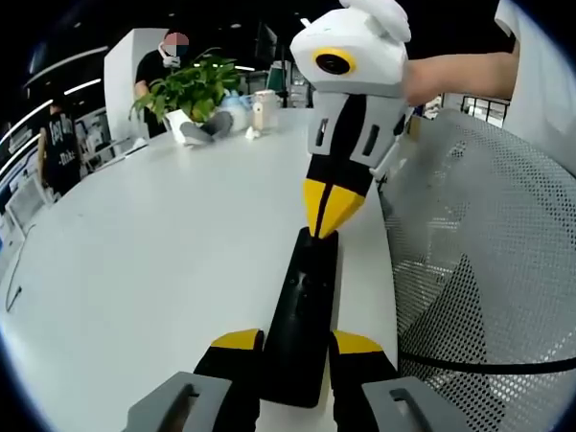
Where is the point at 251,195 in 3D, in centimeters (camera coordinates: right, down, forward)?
(-5.0, -2.8, 27.6)

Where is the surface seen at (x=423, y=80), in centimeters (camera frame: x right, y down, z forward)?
(11.4, -12.2, 11.8)

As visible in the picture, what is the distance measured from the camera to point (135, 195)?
31.4 cm

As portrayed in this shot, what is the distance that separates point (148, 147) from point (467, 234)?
1.016 meters

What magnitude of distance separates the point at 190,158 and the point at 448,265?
0.532 meters

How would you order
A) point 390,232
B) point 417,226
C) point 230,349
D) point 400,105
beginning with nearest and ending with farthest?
point 230,349
point 400,105
point 417,226
point 390,232

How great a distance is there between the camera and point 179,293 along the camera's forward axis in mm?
148

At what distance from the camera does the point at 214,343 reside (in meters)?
0.083

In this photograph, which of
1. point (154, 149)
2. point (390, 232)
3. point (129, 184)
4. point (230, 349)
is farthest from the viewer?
point (154, 149)

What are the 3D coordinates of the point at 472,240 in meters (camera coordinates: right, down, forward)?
(0.142, 0.016, 0.107)

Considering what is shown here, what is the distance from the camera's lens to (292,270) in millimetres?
155

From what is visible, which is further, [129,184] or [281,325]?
[129,184]

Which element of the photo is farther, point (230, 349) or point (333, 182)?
point (333, 182)

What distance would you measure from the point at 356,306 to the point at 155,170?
0.514 meters

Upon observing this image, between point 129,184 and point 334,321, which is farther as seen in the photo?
point 129,184

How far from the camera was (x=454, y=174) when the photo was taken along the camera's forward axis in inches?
5.59

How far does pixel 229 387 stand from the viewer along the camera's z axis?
5.2 centimetres

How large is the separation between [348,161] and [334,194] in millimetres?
28

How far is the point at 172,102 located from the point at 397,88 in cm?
60.5

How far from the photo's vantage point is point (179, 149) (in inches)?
21.80

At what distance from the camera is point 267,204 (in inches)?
10.07

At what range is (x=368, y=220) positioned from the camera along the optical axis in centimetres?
22.2

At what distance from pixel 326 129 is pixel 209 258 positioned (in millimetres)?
157
